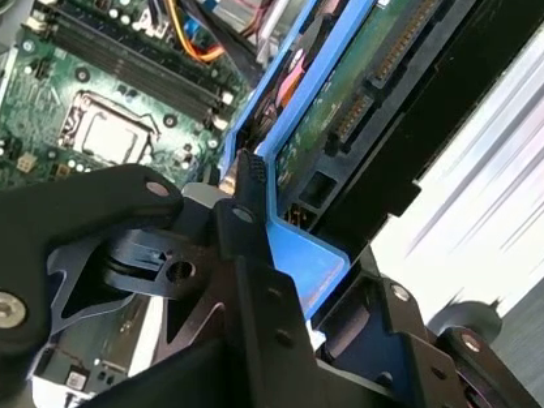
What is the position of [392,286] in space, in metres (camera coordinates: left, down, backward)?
(-0.031, 0.021, -0.134)

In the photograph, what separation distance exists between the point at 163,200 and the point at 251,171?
4.4 centimetres

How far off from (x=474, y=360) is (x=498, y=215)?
0.407 m

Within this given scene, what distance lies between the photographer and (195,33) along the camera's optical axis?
1.176 ft

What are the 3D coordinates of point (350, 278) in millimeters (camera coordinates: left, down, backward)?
(-21, 21, -142)

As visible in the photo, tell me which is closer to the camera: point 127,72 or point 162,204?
point 162,204

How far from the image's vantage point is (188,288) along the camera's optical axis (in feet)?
0.367

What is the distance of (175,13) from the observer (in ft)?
1.101

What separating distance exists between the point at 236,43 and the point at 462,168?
0.240m

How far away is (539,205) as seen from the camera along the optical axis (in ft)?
1.579

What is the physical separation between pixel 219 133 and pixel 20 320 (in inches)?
14.43

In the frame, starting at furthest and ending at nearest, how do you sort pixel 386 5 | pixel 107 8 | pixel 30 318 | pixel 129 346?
pixel 129 346 → pixel 107 8 → pixel 386 5 → pixel 30 318

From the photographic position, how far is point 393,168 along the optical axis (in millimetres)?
134

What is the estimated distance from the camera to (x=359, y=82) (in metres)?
0.131

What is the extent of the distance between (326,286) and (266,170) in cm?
4.2

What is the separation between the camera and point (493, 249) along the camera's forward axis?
50.3cm

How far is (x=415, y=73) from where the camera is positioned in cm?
12.5

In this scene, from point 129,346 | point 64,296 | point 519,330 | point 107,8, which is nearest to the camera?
point 64,296

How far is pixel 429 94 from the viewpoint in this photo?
0.126 meters

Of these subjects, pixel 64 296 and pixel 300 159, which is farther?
pixel 300 159

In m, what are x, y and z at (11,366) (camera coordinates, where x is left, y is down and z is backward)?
(0.033, 0.021, -0.063)

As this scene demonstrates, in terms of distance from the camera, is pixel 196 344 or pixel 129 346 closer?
pixel 196 344

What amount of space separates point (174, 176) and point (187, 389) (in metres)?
0.379
